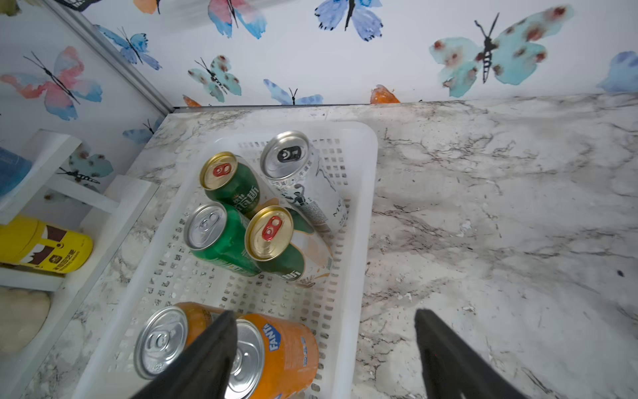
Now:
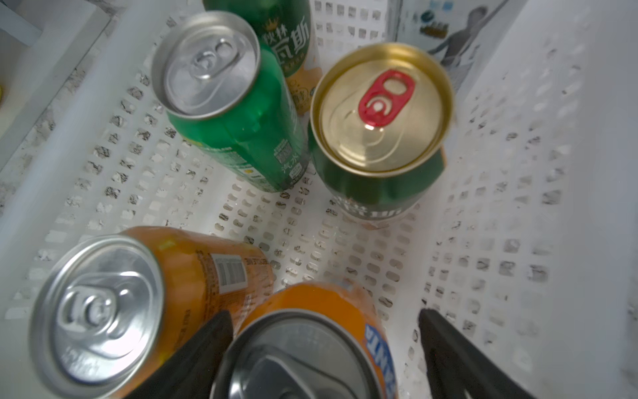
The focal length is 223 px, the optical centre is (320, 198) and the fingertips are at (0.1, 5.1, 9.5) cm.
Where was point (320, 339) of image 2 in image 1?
[246, 330]
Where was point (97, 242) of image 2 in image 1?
[163, 310]
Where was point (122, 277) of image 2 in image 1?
[172, 325]
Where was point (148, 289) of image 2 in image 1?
[182, 329]
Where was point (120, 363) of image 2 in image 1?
[169, 360]
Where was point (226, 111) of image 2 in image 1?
[215, 242]
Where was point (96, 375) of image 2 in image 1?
[159, 367]
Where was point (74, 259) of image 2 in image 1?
[153, 319]
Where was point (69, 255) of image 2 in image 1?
[151, 318]
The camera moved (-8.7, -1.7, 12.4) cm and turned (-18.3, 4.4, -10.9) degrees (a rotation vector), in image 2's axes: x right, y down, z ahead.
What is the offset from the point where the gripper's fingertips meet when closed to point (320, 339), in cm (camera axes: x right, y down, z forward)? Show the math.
Match in image 1: (246, 330)
Lens distortion: small, but non-square pixels can throw off triangulation
Depth: about 7.0 cm
Right of the camera: about 0.0 cm
Down from the camera: about 4.2 cm
From the fingertips = (right, down, depth) - fingertips = (0.0, 4.2, 7.0) - (0.1, 5.1, 9.5) = (-0.1, -0.9, -2.5) cm
Between the fingers? no
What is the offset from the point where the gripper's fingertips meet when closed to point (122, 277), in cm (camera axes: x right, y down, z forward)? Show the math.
Match in image 1: (172, 325)
Lens distortion: small, but non-square pixels can throw off triangulation
Depth: about 8.2 cm
Right of the camera: about -7.3 cm
Down from the camera: about 2.7 cm
From the fingertips = (right, down, depth) - fingertips = (-7.3, 2.7, 8.2) - (0.1, 5.1, 9.5) = (-7.4, -2.4, -1.3) cm
Between the fingers? no
